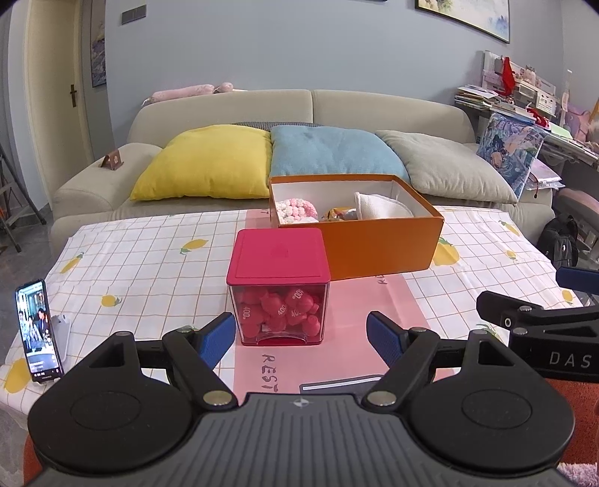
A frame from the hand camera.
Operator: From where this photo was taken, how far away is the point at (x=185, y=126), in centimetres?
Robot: 120.3 centimetres
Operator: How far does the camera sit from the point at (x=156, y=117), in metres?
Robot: 1.179 metres
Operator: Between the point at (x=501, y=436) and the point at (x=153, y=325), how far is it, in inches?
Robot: 17.4 inches
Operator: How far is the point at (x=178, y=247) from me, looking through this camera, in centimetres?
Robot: 54.8 centimetres
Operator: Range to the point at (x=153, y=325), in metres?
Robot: 0.378 metres
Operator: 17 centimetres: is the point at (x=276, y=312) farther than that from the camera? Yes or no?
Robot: yes
